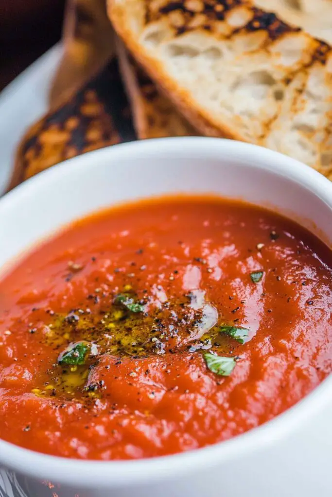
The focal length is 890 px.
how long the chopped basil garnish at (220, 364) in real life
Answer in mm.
Roughly 11mm.
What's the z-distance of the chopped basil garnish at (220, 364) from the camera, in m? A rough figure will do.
Roughly 0.31m.
